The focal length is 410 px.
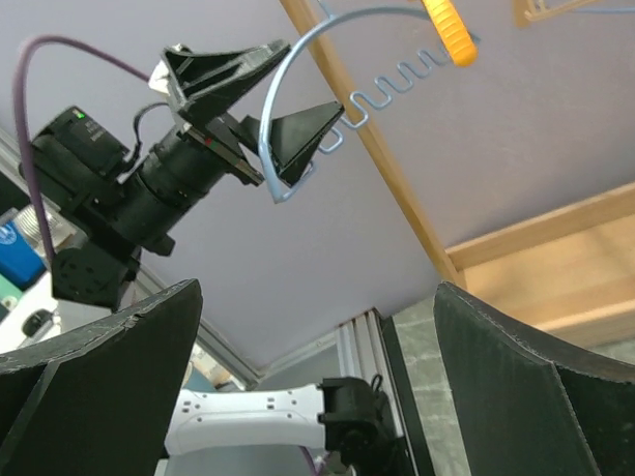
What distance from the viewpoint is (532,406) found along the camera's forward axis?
0.244 feet

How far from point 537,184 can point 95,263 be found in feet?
2.22

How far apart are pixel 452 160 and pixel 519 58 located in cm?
17.6

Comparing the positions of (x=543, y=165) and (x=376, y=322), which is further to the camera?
(x=376, y=322)

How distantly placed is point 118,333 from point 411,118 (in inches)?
23.93

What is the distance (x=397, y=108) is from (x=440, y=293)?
538 millimetres

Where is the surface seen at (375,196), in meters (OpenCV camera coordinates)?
(0.100, -0.072, 0.697)

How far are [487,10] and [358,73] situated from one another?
196mm

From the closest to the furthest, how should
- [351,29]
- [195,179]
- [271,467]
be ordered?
[195,179] < [351,29] < [271,467]

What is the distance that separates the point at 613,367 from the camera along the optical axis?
70 millimetres

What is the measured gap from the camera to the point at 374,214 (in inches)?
28.14

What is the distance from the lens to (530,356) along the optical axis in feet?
0.26

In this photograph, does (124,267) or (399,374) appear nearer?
(124,267)

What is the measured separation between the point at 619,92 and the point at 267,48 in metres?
0.62

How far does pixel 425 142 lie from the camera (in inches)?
25.64

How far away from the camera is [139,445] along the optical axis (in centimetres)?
10.4

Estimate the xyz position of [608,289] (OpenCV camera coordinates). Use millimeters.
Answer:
(415, 73, 563)

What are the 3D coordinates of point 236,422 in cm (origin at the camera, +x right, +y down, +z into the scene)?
(-9.7, 22.2, 48.9)

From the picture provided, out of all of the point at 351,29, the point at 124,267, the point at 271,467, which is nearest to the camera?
the point at 124,267

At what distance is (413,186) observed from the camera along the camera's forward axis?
2.264ft

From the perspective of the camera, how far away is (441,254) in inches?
25.20

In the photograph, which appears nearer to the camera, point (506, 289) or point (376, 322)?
point (506, 289)

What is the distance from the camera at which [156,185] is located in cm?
34.1
